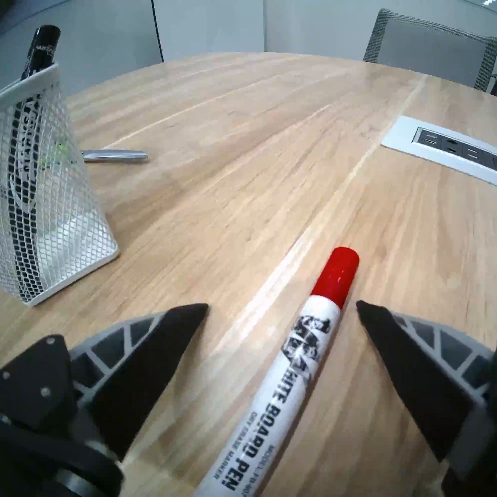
Question: what depth is the red cap at
Use mm.
Answer: 119

Question: Could you tell me whether the red cap would fit into a gap 28 mm wide? Reply YES or NO.
Answer: YES.

